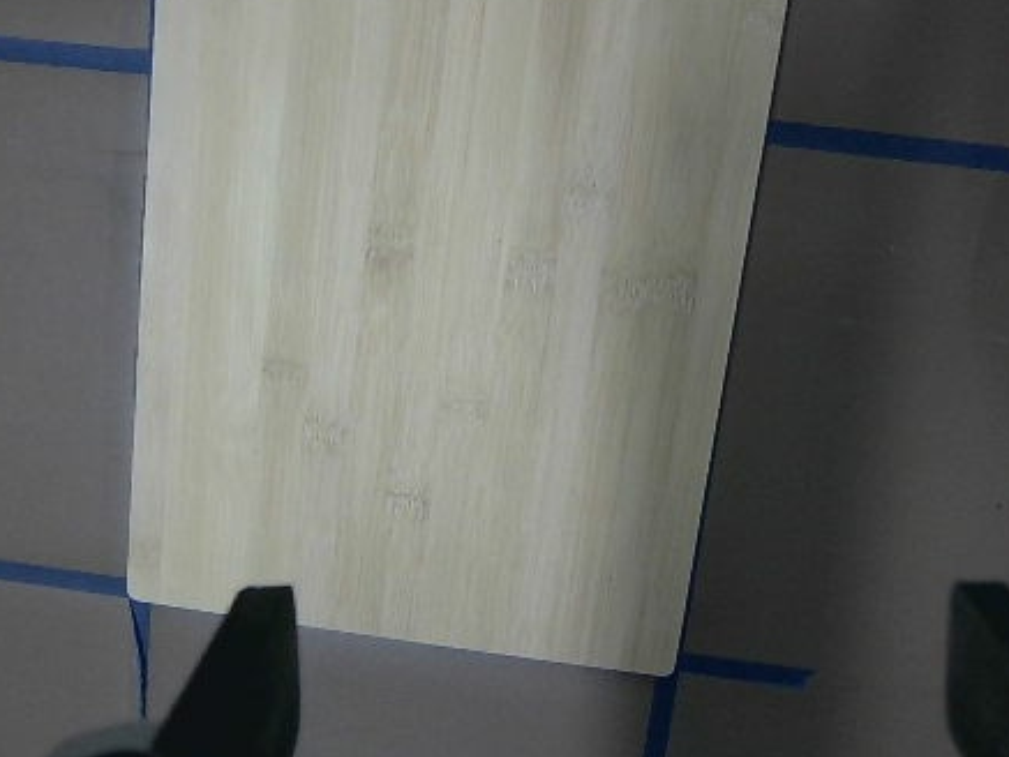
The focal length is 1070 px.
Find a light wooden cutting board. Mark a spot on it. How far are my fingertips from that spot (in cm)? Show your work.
Where the fingertips would meet: at (613, 612), depth ≈ 16.0 cm
Light wooden cutting board: at (460, 107), depth ≈ 42.1 cm
Ahead = object depth - fingertip depth = 42.1 - 16.0 = 26.1 cm
Right of the fingertips ≈ -4.0 cm
Down from the fingertips ≈ -10.5 cm
Total distance = √(ahead² + right² + down²) = √(26.1² + (-4.0)² + (-10.5)²) = 28.4 cm
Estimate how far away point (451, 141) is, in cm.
42.4
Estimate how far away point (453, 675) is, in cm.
48.0
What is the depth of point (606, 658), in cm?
46.5
